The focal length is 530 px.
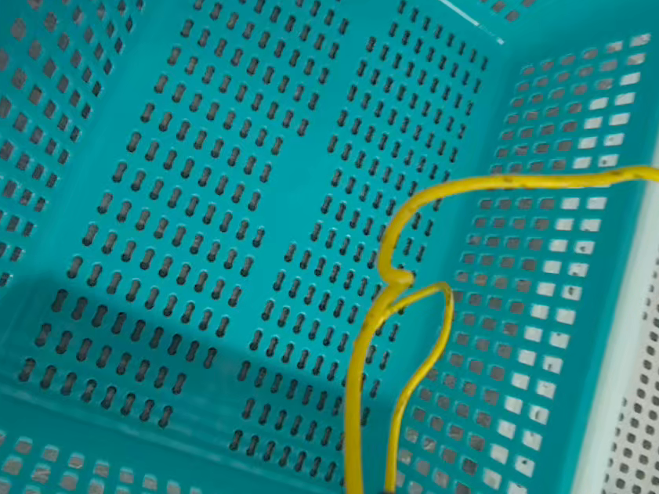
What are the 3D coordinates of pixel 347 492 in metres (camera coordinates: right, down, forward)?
(0.004, 0.041, 0.096)

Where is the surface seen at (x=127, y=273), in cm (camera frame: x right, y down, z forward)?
(-9.3, 1.1, 25.0)

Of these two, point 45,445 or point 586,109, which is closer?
point 45,445

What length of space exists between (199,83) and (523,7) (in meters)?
0.19

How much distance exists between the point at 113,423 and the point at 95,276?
63 millimetres

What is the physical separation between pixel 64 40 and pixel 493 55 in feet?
0.78

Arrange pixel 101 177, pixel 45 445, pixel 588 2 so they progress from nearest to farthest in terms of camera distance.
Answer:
pixel 45 445, pixel 101 177, pixel 588 2

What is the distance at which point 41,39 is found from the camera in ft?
0.58

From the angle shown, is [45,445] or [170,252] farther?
[170,252]

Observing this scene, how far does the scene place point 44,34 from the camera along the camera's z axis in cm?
17.8

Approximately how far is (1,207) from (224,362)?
0.12 m

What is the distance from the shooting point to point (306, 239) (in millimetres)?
279

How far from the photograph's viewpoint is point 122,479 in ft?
0.74

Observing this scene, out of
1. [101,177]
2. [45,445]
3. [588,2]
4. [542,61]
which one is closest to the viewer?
[45,445]

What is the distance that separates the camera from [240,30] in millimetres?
269

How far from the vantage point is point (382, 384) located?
0.29 metres

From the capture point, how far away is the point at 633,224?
0.714 feet

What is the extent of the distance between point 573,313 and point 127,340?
0.20 metres

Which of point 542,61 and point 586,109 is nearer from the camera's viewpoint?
point 586,109

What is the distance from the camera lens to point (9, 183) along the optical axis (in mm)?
201

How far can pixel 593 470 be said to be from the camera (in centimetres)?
20.1

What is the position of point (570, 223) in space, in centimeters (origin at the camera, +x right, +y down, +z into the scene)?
(11.6, -1.1, 24.8)

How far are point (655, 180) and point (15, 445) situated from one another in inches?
11.02
